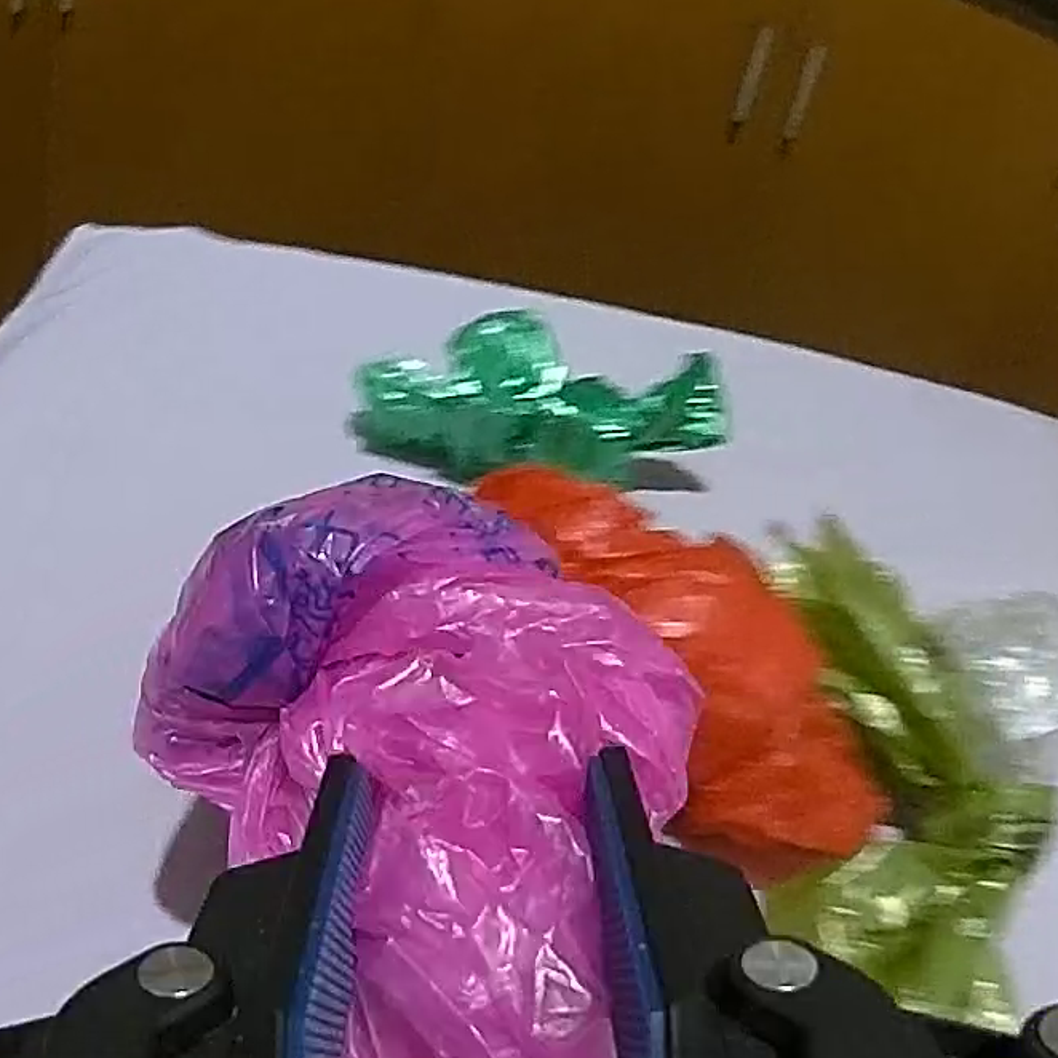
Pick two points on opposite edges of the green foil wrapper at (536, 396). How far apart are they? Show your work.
Physical size ≈ 12.6 cm
Opposite edges: (356, 391), (726, 402)
Apparent size = √((726 - 356)² + (402 - 391)²) = 370 px
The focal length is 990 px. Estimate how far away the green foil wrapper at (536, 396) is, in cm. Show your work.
Depth = focal length × physical size / apparent size = 990 × 12.6 / 370 = 33.7 cm
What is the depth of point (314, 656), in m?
0.140
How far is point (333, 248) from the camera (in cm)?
103.5
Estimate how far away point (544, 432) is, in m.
0.312
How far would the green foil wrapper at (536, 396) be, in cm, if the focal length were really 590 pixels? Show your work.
Depth = focal length × physical size / apparent size = 590 × 12.6 / 370 = 20.1 cm
